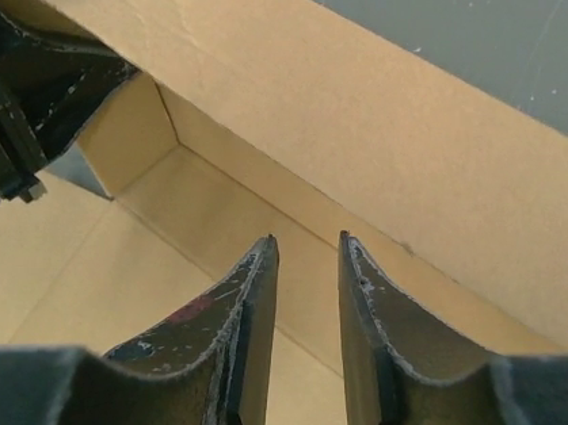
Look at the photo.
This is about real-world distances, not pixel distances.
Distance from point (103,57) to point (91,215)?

About 13.4cm

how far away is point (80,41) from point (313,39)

About 13.1cm

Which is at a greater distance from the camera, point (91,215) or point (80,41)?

Point (91,215)

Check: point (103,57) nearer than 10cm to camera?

No

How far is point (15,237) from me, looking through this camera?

About 37.0cm

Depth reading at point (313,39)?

About 17.7cm

